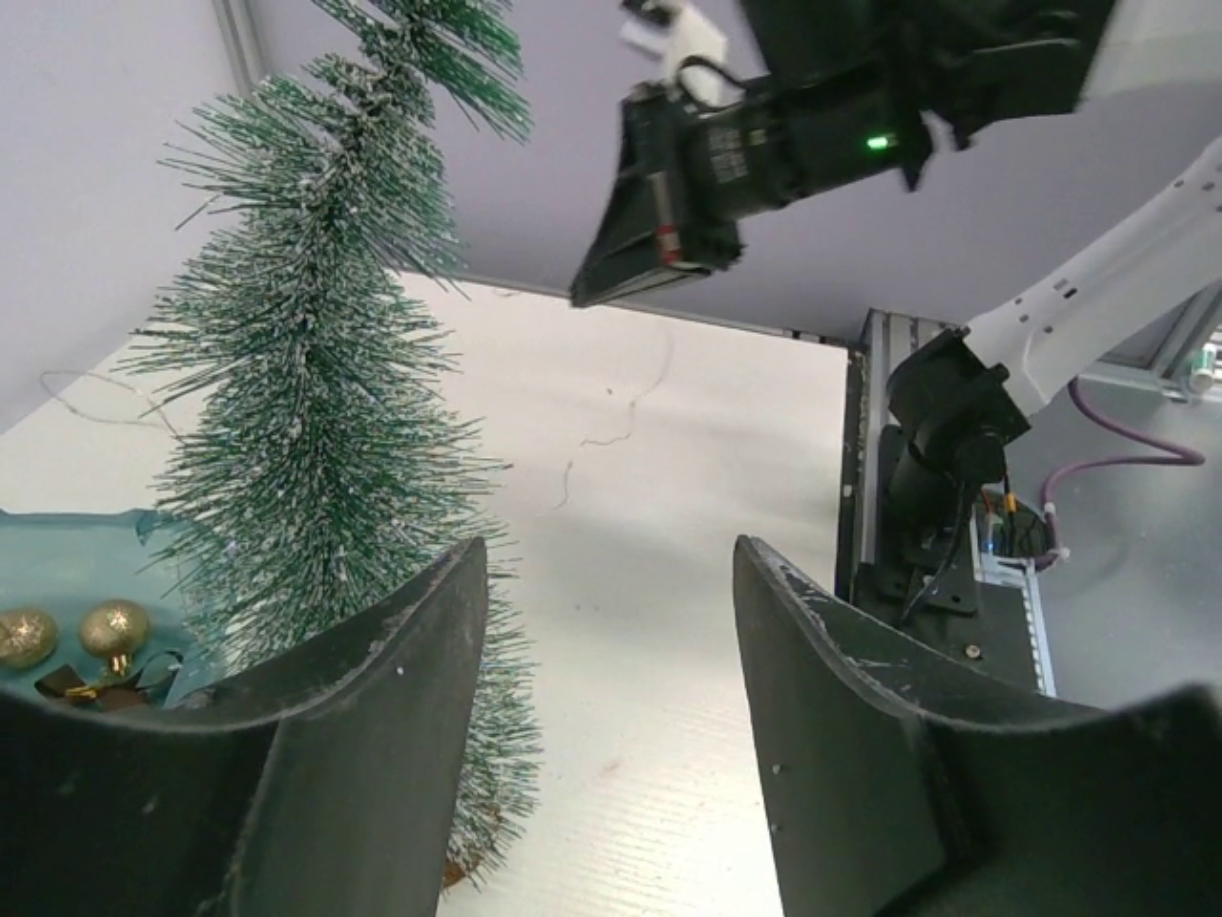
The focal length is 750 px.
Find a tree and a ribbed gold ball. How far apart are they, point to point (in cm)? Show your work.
Tree: pixel (325, 478), depth: about 24.8 cm
Ribbed gold ball: pixel (27, 629), depth: about 46.5 cm
Offset across the image: about 29.1 cm
Depth offset = 46.5 - 24.8 = 21.7 cm
Total distance = sqrt(offset across the image^2 + depth offset^2) = sqrt(29.1^2 + 21.7^2) = 36.3 cm
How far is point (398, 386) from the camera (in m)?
0.247
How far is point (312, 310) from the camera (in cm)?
22.5
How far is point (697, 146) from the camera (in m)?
0.385
